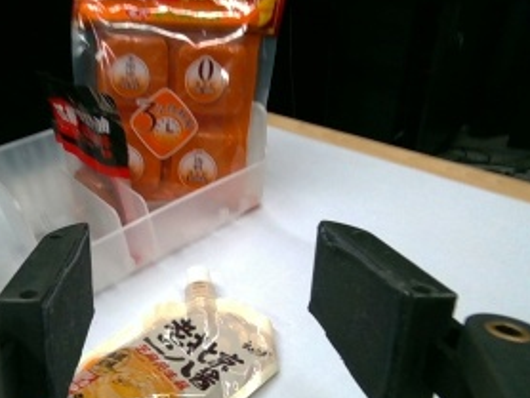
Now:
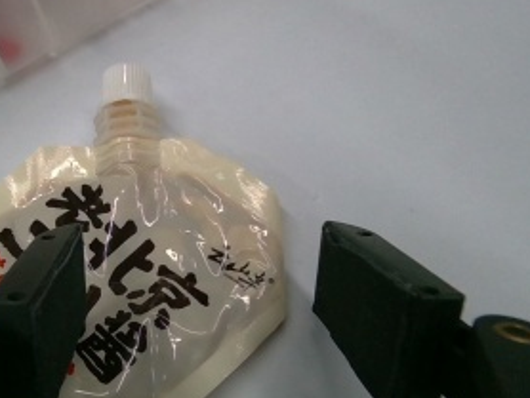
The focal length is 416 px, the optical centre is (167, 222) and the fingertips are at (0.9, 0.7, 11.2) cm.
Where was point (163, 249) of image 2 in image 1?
[221, 345]
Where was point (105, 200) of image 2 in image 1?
[193, 325]
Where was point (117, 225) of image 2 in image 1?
[199, 335]
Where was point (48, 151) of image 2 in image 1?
[161, 304]
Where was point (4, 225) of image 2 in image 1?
[145, 336]
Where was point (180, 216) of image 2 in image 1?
[228, 331]
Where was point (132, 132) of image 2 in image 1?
[203, 295]
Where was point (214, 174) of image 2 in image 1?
[243, 313]
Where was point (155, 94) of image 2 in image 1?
[211, 279]
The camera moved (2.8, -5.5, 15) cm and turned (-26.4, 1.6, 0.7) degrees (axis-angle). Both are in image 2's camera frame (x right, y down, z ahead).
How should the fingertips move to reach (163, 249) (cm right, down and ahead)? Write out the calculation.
Same point in image 1: (221, 345)
Lens distortion: small
With the camera's turn undone = (221, 345) rotated by (26.4, -1.6, -0.7) degrees = (208, 149)
Parallax in y = 149 - 249 = -100 px
Pixels from centre = 149 - 222 = -73 px
Depth = (focal length · move down - pixels from centre · move ahead) / parallax = (416 · (-5.5) - (-73) · 15) / (-100) = (-2288 - (-1095)) / (-100) = -1193 / (-100) = 11.9 cm
Right of the camera = (x - centre x) · depth / focal length = (163 - 167) · 11.9 / 416 = -0.1 cm
Down from the camera = (y - centre y) · depth / focal length = (249 - 222) · 11.9 / 416 = 0.8 cm
Offset = (right, down, depth) - fingertips = (-0.1, 0.8, 11.9) - (0.9, 0.7, 11.2) = (-1.0, 0.1, 0.7) cm
Is that point where the fingertips would close? maybe
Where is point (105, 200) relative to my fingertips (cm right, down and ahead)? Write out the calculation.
Same point in image 1: (193, 325)
Lens distortion: small
With the camera's turn undone = (193, 325) rotated by (26.4, -1.6, -0.7) degrees = (181, 130)
Parallax in x = 181 - 105 = 76 px
Pixels from centre = 181 - 167 = 14 px
Depth = (focal length · move right - pixels from centre · move ahead) / parallax = (416 · 2.8 - 14 · 15) / 76 = (1164.8 - 210) / 76 = 954.8 / 76 = 12.6 cm
Right of the camera = (x - centre x) · depth / focal length = (105 - 167) · 12.6 / 416 = -1.9 cm
Down from the camera = (y - centre y) · depth / focal length = (200 - 222) · 12.6 / 416 = -0.7 cm
Offset = (right, down, depth) - fingertips = (-1.9, -0.7, 12.6) - (0.9, 0.7, 11.2) = (-2.8, -1.4, 1.4) cm
Is that point where the fingertips would close? no
